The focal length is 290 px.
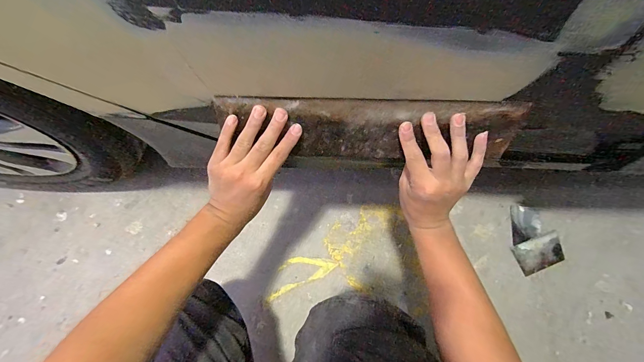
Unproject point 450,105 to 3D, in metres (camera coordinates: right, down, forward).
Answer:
(0.150, -0.089, 0.346)

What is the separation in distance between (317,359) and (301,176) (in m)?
0.507

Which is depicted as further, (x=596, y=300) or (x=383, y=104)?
(x=596, y=300)

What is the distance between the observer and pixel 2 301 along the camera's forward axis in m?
0.688

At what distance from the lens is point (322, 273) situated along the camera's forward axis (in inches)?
28.37

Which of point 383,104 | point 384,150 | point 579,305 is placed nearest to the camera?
point 383,104

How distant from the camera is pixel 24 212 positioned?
762 mm

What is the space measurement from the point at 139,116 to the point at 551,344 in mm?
935

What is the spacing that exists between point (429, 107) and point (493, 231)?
0.548m

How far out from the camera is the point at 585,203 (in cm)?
74.7

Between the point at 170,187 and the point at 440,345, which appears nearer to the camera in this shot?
the point at 440,345

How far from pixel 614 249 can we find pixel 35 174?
145.4 centimetres

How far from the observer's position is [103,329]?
0.281 metres

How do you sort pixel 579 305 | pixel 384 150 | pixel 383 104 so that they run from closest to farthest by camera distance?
pixel 383 104
pixel 384 150
pixel 579 305

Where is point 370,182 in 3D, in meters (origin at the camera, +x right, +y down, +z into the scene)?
(0.129, 0.003, 0.778)

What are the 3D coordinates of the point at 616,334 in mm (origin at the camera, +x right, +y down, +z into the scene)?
(665, 346, 665)

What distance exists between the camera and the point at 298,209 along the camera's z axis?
76.3cm

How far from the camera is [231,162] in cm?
36.4

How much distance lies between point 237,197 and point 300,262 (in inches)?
15.89

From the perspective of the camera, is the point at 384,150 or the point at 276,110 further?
the point at 384,150

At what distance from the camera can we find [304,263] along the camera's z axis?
730 millimetres

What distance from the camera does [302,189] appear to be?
0.770 meters

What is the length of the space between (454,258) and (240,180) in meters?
0.289
